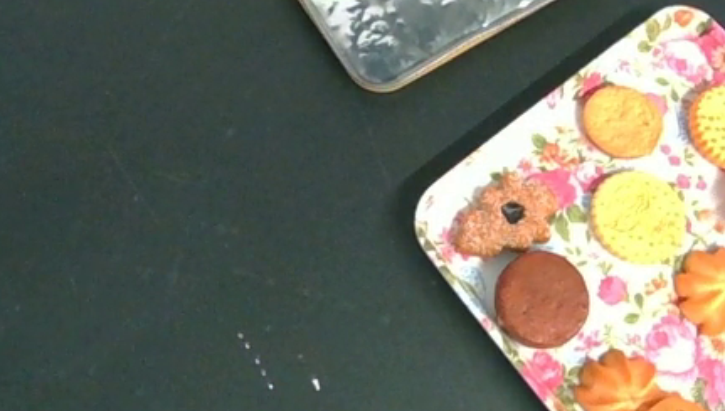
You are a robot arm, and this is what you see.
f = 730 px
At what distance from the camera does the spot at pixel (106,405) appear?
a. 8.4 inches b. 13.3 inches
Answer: b
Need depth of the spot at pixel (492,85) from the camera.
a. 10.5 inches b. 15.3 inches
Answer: b
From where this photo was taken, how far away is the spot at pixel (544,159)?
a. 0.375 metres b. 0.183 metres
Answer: a
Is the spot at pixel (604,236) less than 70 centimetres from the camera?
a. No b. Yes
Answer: b
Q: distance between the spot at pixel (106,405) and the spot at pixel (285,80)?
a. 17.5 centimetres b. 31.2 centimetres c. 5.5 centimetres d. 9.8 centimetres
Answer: a
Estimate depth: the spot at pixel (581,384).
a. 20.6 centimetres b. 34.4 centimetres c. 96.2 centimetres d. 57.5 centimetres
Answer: b
